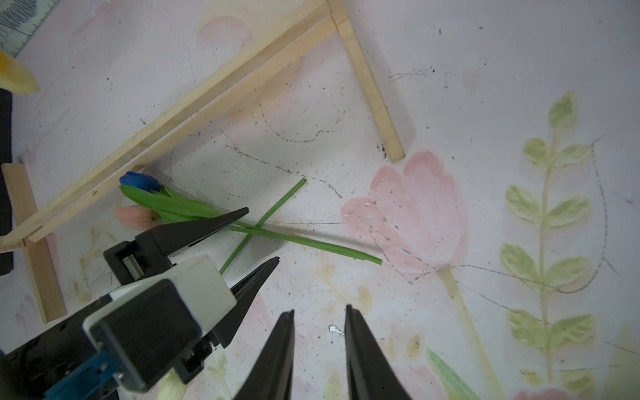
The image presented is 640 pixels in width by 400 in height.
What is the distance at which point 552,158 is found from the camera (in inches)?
6.82

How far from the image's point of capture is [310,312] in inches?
9.50

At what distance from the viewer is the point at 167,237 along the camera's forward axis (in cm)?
16.9

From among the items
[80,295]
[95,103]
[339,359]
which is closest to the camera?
[339,359]

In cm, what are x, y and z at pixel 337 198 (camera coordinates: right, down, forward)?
(2.1, 0.2, 22.8)

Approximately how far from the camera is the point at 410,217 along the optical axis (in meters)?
0.207

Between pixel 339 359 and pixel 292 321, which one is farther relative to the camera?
pixel 339 359

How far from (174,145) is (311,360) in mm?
284

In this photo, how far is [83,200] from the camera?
0.326 meters

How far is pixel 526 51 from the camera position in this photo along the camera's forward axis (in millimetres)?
176

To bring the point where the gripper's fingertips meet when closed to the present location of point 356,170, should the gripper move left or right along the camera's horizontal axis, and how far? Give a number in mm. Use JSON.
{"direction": "right", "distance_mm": 38}

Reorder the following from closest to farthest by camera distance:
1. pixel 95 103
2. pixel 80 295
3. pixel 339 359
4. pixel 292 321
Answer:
pixel 292 321 < pixel 339 359 < pixel 95 103 < pixel 80 295

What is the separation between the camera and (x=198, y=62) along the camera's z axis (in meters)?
0.279

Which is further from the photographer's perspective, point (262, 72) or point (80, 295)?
point (80, 295)

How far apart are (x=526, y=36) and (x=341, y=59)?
5.85 inches

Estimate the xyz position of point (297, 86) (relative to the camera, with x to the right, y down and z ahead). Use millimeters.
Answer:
(-21, -108, 238)

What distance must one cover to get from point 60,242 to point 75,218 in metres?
0.060

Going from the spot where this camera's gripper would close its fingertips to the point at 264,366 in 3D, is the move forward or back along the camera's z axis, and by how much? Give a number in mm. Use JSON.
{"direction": "back", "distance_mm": 29}

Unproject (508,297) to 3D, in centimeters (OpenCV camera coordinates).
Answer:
(15.8, 7.9, 18.5)

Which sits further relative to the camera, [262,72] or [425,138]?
[262,72]

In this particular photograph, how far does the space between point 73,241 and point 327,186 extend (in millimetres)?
448

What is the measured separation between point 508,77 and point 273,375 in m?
0.245

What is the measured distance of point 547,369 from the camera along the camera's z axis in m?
0.178

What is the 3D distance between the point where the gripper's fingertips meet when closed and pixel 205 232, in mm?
134

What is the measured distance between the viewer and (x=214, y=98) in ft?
0.766

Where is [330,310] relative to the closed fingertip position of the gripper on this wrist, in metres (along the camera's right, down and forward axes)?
(0.014, 0.061, 0.139)

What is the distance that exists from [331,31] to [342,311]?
0.256 m
